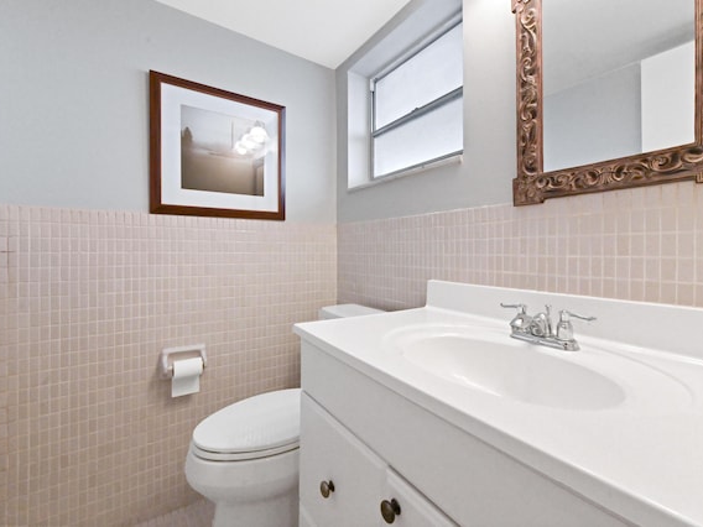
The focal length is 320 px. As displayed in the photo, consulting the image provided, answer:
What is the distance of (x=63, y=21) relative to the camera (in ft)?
4.01

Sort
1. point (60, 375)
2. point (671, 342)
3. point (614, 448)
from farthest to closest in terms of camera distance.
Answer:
1. point (60, 375)
2. point (671, 342)
3. point (614, 448)

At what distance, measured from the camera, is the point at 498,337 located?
0.83 metres

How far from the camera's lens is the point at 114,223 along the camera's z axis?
131 centimetres

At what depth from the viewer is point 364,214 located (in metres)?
1.64

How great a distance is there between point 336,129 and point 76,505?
2.01m

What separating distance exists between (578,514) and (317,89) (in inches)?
77.1

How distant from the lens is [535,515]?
0.35m

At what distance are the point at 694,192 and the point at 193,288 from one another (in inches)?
65.3

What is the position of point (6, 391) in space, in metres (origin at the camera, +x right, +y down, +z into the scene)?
(-1.18, 0.44, 1.16)

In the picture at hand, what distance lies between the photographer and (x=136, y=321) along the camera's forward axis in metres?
1.35

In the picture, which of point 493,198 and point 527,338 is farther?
point 493,198

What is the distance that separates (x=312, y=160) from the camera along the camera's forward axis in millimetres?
1782

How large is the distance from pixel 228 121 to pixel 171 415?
133 cm

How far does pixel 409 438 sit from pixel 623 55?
0.99 meters

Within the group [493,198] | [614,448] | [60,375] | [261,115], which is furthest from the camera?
[261,115]

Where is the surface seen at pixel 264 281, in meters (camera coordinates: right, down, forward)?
(-0.43, 0.09, 1.63)

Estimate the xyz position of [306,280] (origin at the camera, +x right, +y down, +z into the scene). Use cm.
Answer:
(-24, 9, 176)

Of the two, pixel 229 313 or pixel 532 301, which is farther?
pixel 229 313

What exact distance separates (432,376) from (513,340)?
374 millimetres

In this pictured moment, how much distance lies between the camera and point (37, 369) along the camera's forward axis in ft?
3.93

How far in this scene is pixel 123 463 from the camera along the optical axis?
1.33 m

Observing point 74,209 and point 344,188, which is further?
point 344,188
